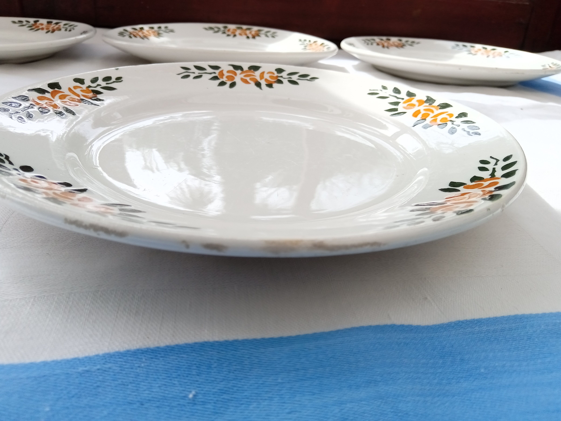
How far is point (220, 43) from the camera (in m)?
0.470
